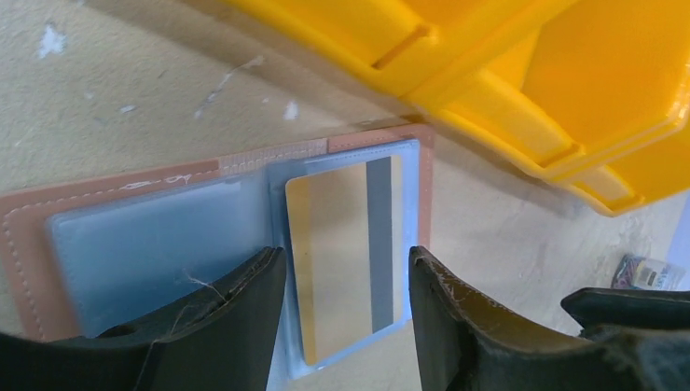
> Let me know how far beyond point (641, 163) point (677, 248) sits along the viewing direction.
Depth difference is 10.5 in.
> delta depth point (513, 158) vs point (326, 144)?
By about 1.0 in.
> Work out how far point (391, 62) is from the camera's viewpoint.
It's 4.8 in away.
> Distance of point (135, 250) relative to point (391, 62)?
3.9 in
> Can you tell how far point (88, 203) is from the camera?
Depth: 4.7 in.
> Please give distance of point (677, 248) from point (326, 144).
That's roughly 24.1 in.
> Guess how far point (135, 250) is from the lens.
Looks like 5.0 in.
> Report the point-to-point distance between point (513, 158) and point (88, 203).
Estimated: 6.7 in.
